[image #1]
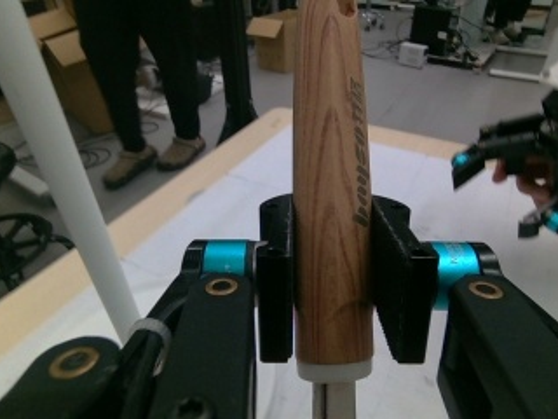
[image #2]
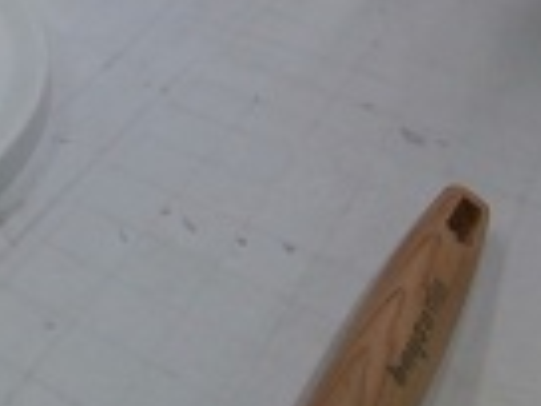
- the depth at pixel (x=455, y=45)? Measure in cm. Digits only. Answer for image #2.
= 36.5
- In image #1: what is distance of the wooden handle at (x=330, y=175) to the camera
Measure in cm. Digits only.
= 8.3
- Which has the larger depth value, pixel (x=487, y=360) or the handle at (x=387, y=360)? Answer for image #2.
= pixel (x=487, y=360)
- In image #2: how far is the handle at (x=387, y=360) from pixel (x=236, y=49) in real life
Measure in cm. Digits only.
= 16.7
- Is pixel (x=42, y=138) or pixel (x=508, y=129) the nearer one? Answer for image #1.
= pixel (x=42, y=138)
